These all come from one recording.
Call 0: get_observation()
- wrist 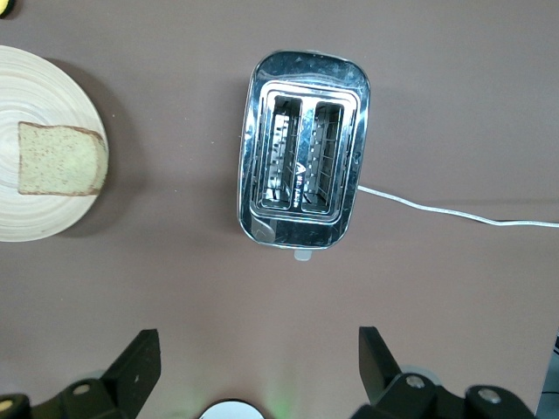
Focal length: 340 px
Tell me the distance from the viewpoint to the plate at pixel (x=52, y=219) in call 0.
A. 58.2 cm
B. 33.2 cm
A
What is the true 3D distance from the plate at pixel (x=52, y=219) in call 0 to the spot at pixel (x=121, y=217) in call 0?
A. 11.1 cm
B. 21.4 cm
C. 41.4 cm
A
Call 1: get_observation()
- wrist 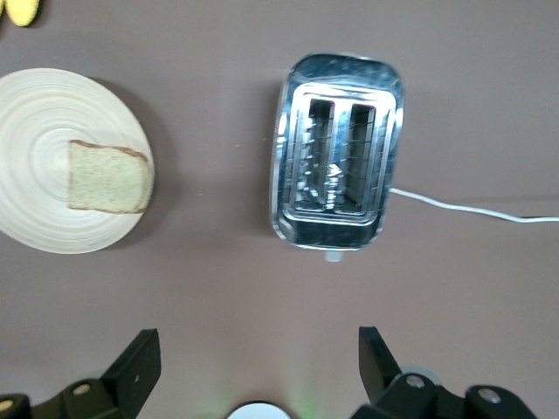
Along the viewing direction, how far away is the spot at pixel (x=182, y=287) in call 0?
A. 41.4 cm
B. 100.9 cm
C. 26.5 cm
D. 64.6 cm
D
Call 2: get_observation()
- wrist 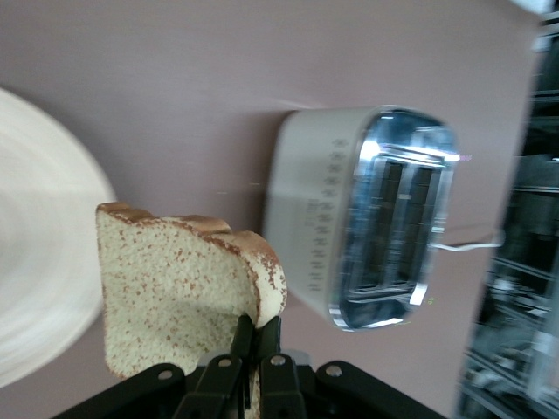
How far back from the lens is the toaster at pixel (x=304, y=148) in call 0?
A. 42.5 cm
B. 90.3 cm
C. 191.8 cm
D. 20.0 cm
A
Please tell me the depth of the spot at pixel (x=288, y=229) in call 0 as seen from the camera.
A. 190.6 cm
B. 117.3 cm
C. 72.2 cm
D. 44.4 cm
D
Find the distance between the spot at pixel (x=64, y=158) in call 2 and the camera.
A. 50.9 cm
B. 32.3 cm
B
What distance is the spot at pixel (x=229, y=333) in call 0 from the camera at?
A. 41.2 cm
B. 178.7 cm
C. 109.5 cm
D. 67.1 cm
D
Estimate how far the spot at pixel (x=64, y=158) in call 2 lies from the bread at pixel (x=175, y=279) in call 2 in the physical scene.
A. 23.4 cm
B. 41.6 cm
A
